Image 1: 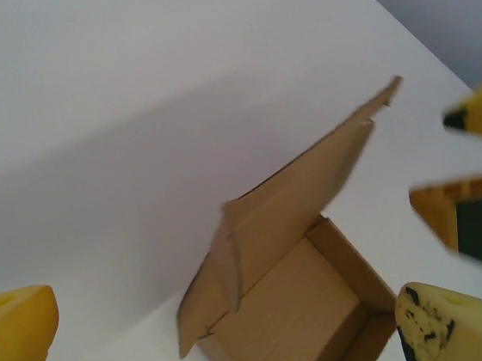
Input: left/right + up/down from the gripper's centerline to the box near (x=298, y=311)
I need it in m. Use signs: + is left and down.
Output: (-0.063, 0.166)
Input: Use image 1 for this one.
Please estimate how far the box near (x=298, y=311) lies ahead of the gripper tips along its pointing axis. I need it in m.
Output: 0.147
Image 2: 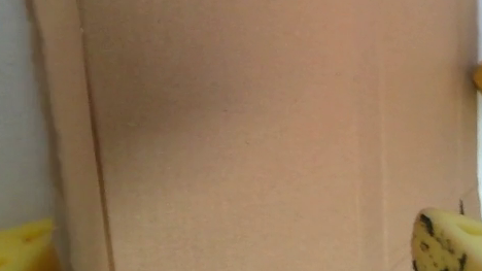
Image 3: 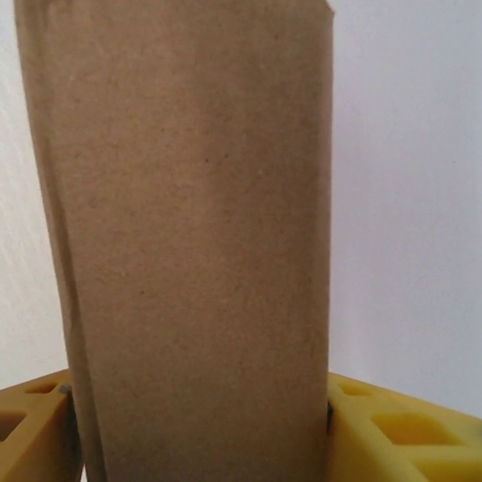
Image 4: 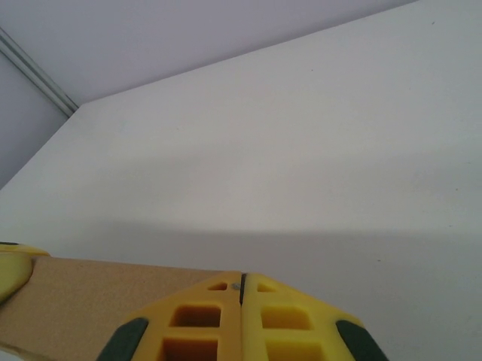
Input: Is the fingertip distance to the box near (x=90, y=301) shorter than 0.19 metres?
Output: Yes.
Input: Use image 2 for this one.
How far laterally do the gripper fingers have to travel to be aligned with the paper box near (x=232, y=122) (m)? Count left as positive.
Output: 0.008
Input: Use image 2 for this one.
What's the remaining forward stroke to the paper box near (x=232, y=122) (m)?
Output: 0.042
